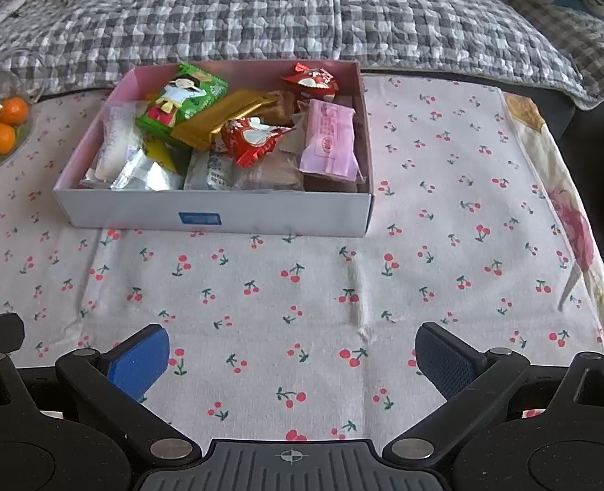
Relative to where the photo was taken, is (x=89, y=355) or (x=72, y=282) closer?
(x=89, y=355)

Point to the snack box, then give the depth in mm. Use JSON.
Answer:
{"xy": [214, 214], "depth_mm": 295}

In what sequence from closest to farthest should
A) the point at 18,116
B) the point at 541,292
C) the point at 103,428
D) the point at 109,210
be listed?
the point at 103,428, the point at 541,292, the point at 109,210, the point at 18,116

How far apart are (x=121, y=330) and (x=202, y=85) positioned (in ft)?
0.784

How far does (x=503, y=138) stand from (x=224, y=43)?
0.324 m

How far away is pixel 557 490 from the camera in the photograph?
0.140ft

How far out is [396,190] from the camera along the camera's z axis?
34.1cm

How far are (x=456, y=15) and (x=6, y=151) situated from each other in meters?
0.581

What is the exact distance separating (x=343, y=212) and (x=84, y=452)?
0.826 ft

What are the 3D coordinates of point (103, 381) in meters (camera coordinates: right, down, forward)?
(-0.041, 0.029, 0.076)

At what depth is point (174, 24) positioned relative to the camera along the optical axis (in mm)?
427

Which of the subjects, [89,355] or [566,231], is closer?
[89,355]

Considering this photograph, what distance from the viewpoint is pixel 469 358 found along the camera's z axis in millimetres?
94

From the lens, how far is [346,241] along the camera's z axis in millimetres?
307

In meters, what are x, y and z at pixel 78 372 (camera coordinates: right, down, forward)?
(-0.049, 0.028, 0.078)

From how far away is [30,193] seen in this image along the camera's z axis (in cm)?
35.7

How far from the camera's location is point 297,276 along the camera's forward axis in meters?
0.289

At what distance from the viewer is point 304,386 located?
0.791 feet
